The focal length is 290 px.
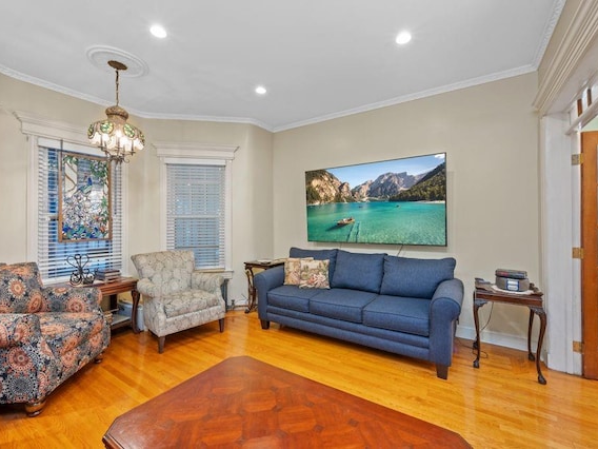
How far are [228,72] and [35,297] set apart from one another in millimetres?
2710

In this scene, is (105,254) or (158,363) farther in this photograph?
(105,254)

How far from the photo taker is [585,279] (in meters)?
2.29

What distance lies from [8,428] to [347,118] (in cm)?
427

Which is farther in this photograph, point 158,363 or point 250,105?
point 250,105

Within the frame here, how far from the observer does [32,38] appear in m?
2.37

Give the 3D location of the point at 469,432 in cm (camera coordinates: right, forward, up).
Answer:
(105, 176, -128)

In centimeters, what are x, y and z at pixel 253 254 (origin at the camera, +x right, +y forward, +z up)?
(-69, 432, -45)

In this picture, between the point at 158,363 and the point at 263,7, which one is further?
the point at 158,363

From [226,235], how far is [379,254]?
2.20 metres

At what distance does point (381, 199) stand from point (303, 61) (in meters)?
1.80

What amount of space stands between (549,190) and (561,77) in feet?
2.99

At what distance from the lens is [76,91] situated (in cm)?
326

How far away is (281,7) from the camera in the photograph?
2.04 m

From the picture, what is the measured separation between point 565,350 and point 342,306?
1863 millimetres

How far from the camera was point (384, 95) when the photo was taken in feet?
11.2

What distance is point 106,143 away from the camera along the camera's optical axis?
265 cm

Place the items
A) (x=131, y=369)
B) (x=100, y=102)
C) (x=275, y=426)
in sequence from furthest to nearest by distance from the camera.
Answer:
(x=100, y=102), (x=131, y=369), (x=275, y=426)

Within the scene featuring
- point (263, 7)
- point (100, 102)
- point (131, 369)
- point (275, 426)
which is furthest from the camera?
point (100, 102)

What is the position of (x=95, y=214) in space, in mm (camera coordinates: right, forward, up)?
(-2476, 3481, 121)

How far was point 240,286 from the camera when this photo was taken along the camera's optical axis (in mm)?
4288

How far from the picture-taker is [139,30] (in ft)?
7.44

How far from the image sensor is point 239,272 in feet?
14.0
